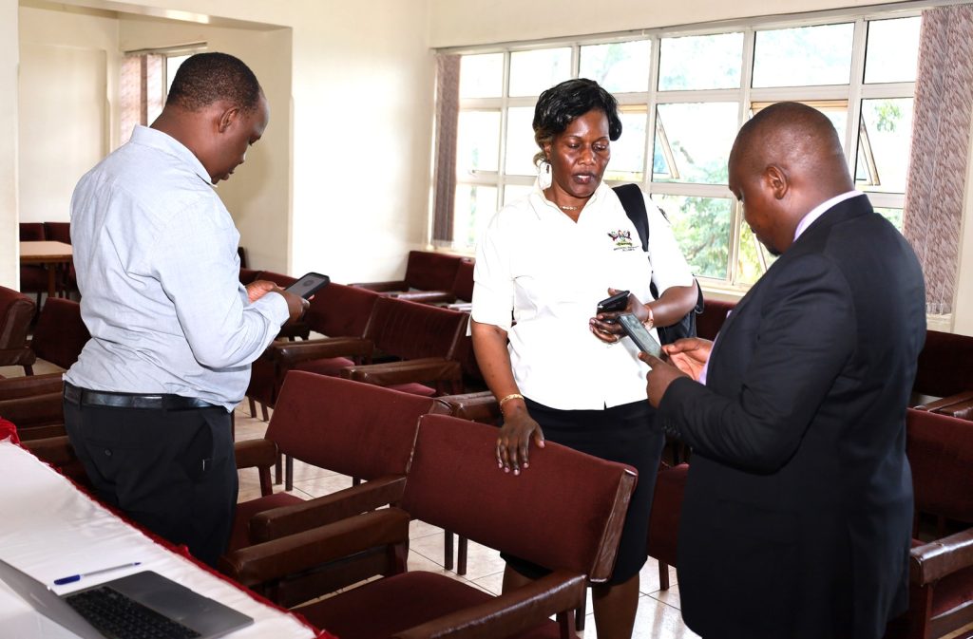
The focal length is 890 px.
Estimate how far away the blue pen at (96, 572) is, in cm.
150.5
